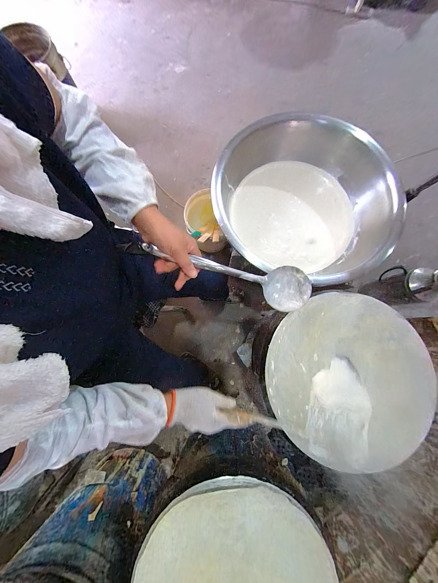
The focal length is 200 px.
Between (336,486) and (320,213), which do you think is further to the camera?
(336,486)

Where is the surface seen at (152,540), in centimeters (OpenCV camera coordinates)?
(-12.9, 48.2, 38.6)

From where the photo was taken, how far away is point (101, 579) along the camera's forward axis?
432 mm

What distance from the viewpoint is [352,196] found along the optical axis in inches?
31.96

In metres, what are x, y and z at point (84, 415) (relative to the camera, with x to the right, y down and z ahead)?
(-0.216, 0.199, 0.320)

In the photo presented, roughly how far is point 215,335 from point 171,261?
0.830m

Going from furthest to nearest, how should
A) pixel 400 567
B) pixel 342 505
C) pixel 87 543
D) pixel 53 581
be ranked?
pixel 342 505
pixel 400 567
pixel 87 543
pixel 53 581

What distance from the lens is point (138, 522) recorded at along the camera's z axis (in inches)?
23.00

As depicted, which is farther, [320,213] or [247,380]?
[247,380]

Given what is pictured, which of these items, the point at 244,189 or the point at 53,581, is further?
the point at 244,189

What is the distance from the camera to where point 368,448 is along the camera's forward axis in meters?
0.437

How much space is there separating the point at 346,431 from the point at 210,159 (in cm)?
162.5

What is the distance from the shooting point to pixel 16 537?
2.368 feet

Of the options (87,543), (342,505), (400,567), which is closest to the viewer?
(87,543)

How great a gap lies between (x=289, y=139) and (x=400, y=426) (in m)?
0.990

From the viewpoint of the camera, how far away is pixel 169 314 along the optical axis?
1063mm

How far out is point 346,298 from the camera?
49.8cm

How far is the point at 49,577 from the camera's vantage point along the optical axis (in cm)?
40.7

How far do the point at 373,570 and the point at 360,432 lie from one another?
730 mm

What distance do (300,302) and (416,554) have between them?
3.258 feet

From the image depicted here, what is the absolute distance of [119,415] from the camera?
335 mm

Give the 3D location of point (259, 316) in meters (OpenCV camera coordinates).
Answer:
(0.228, 0.144, 1.129)

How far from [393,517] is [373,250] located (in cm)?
102.1
